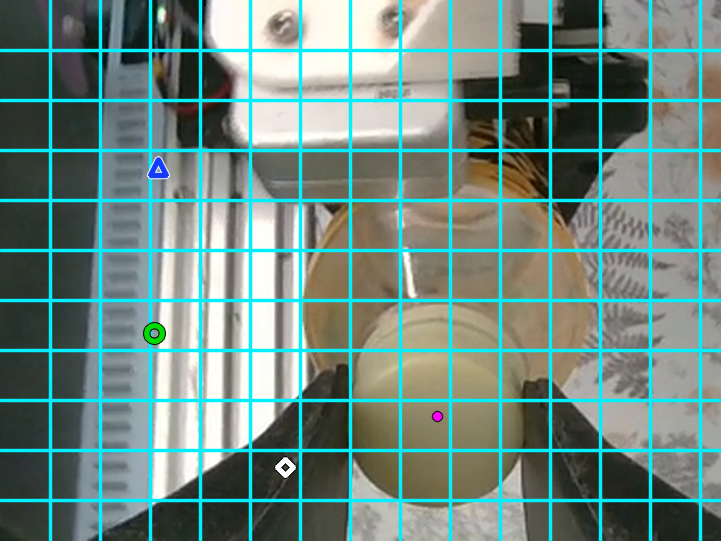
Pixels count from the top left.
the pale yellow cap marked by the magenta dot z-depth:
13.5 centimetres.
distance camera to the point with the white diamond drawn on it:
10.0 centimetres.
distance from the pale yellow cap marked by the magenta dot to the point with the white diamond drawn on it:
4.1 centimetres.
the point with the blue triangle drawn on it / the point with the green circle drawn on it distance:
10.5 centimetres.
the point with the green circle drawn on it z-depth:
50.4 centimetres.
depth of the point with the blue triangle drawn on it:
53.3 centimetres.
